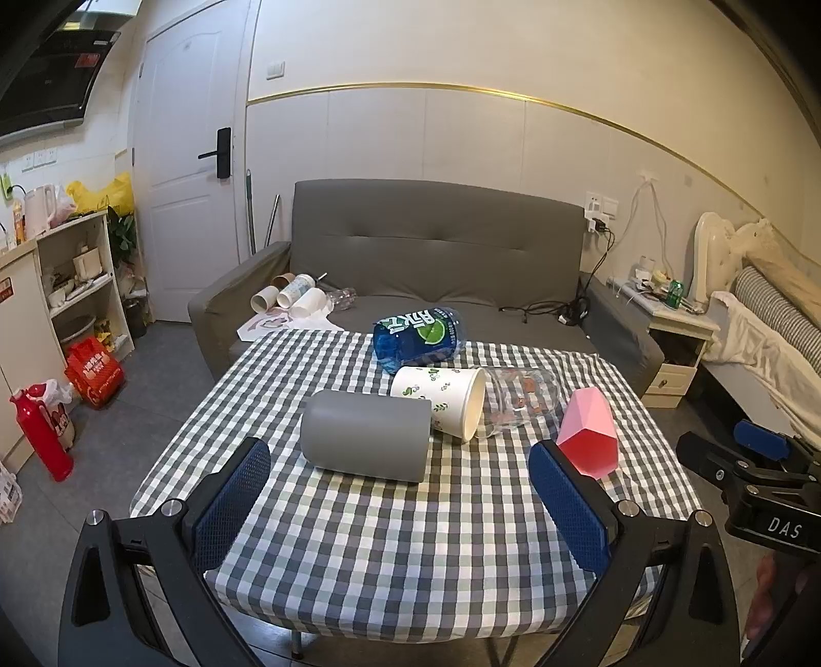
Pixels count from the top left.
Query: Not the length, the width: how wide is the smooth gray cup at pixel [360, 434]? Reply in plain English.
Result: I'd say 66 mm.
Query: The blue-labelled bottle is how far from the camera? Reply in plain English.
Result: I'd estimate 386 mm.
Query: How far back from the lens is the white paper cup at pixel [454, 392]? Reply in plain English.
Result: Around 278 mm.
